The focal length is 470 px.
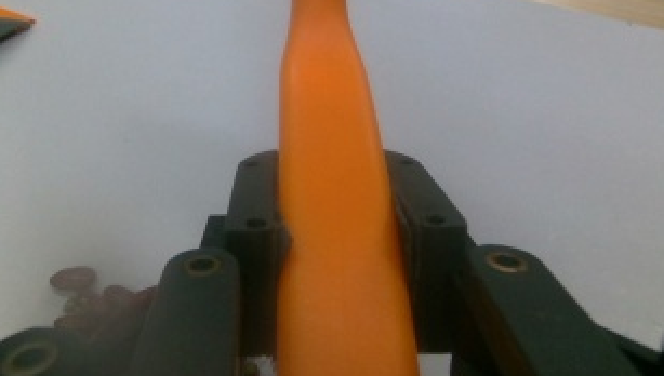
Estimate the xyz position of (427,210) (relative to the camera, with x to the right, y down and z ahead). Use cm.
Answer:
(1.6, 0.4, 8.1)

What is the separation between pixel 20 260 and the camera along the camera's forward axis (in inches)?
6.21

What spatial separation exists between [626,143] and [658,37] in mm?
118

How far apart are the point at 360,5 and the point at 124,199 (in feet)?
0.64

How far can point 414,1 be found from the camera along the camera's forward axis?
30.5cm

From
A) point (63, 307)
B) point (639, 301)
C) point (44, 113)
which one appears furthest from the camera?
point (44, 113)

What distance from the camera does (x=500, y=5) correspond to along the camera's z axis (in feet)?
1.02

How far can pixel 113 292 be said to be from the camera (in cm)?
15.4

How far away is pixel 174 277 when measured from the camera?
2.59 inches

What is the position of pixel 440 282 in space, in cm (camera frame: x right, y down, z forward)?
(1.7, 1.5, 7.8)

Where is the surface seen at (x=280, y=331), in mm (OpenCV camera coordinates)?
(-8, 22, 74)

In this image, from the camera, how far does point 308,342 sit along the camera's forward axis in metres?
0.07

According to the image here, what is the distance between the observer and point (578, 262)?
0.19 metres

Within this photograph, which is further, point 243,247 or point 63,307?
point 63,307

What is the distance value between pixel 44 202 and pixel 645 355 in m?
0.19

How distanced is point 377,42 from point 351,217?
20.9 cm

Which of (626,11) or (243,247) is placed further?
(626,11)

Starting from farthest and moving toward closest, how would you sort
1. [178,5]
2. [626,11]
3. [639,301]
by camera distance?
[626,11] → [178,5] → [639,301]

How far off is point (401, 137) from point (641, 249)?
0.10 m

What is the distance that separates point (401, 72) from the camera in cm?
25.3

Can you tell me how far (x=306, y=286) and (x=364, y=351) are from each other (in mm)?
13

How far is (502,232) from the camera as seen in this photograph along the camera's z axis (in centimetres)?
19.3

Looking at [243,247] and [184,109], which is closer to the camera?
[243,247]
